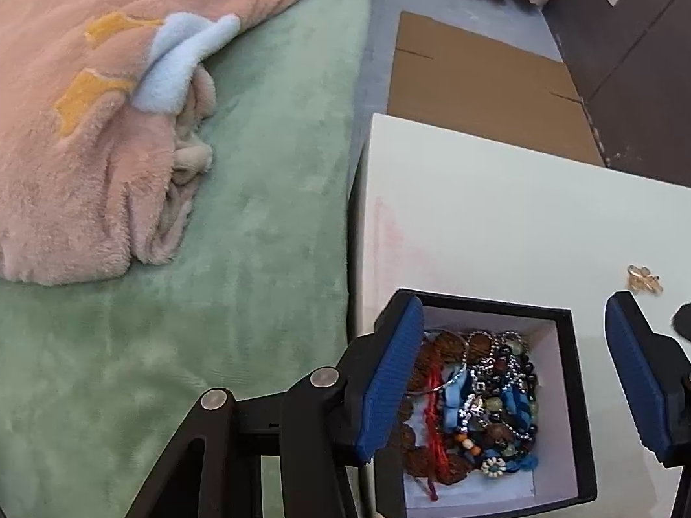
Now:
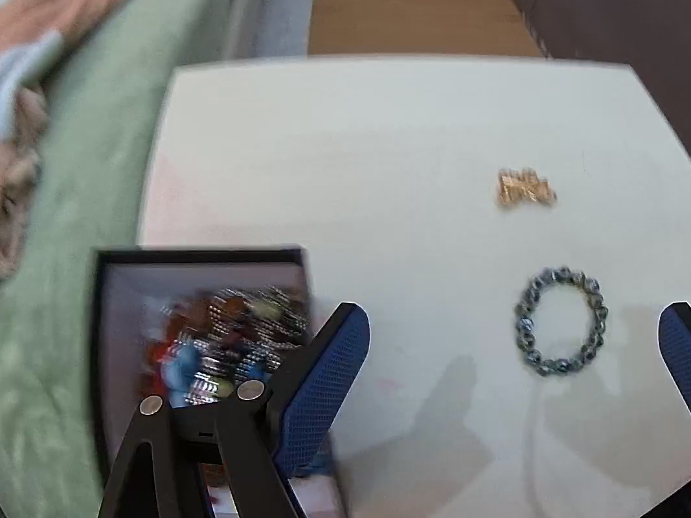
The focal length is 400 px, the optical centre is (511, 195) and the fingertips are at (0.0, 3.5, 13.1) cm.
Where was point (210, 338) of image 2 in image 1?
[478, 368]
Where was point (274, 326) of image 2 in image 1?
[517, 361]
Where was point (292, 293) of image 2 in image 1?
[525, 338]
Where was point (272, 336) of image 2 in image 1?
[517, 369]
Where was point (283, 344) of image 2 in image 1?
[524, 375]
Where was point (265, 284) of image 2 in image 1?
[511, 330]
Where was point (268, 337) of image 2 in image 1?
[515, 369]
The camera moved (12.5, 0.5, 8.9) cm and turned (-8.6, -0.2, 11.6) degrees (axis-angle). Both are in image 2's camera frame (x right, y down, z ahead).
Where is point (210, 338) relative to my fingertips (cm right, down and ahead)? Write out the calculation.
In image 1: (478, 368)
Lens distortion: too large to triangulate
Depth: about 12.5 cm
Right of the camera: about -12.7 cm
Down from the camera: about 6.1 cm
Offset = (right, down, depth) - fingertips = (-12.7, 6.1, 12.5) - (0.0, 3.5, 13.1) = (-12.7, 2.6, -0.6) cm
Is that point where the fingertips would close? no
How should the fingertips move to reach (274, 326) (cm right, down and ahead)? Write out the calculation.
In image 1: (517, 361)
Lens distortion: too large to triangulate
Depth: about 14.5 cm
Right of the camera: about -10.3 cm
Down from the camera: about 5.7 cm
Offset = (right, down, depth) - fingertips = (-10.3, 5.7, 14.5) - (0.0, 3.5, 13.1) = (-10.3, 2.2, 1.4) cm
Is that point where the fingertips would close? no
